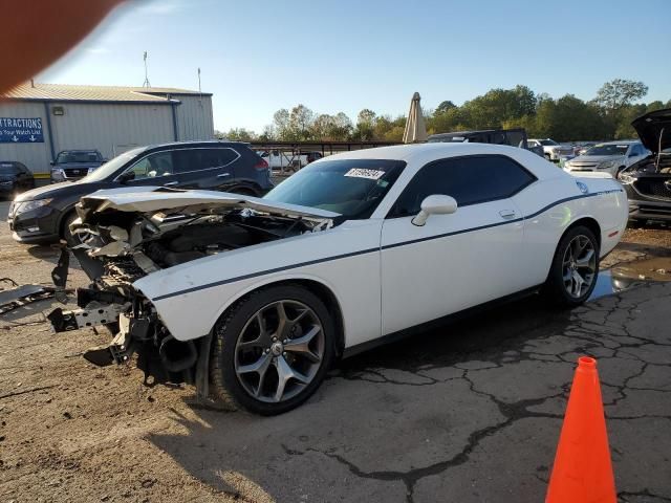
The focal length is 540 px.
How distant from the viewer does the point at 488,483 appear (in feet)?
8.04

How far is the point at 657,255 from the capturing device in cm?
739

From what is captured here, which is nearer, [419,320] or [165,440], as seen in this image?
[165,440]

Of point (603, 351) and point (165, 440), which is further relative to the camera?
point (603, 351)

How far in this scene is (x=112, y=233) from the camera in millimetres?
3355

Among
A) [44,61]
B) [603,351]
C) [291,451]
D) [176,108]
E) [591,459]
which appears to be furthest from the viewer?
[176,108]

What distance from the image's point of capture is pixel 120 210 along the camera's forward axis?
10.5ft

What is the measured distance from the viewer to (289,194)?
4375mm

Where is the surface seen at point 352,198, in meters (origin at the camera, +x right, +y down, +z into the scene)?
(0.12, -0.37, 3.84)

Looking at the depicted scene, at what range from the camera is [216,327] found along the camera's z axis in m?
2.95

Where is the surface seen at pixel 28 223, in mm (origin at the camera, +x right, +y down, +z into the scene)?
(-4543, -412, 8047)

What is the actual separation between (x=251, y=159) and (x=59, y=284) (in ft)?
20.3

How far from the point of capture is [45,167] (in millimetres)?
23797

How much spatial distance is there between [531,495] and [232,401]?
1579 mm

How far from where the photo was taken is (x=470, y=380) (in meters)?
3.54

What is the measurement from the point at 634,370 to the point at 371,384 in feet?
5.82

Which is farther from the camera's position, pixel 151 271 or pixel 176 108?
pixel 176 108

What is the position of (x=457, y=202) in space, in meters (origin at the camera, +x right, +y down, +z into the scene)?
(0.91, -0.36, 4.04)

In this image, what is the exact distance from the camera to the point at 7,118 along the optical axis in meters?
1.01

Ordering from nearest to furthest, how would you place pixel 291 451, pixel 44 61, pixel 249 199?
pixel 44 61 < pixel 291 451 < pixel 249 199

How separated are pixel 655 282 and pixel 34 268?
7608mm

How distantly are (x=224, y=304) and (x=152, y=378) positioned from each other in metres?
1.14

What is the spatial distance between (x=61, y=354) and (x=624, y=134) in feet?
289
